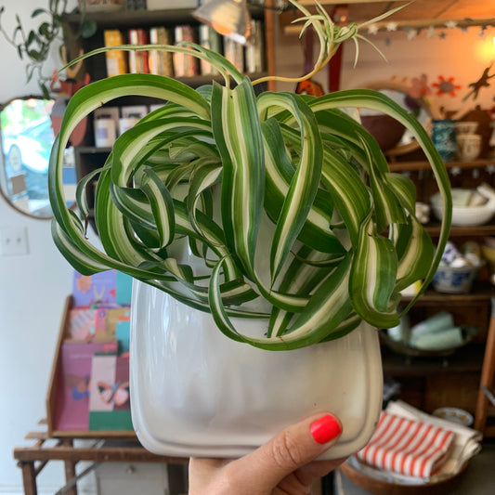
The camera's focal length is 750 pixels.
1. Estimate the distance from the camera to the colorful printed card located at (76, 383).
151 cm
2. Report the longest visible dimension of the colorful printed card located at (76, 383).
18 cm
